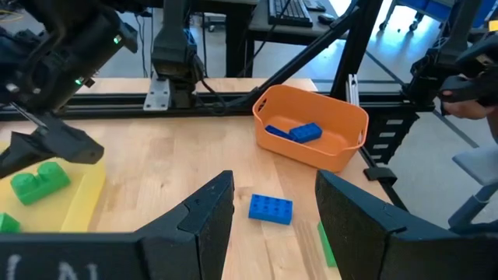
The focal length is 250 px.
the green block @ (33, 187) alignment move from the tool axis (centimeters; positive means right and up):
[-32.5, -12.8]
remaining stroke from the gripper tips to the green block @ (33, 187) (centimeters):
22.0
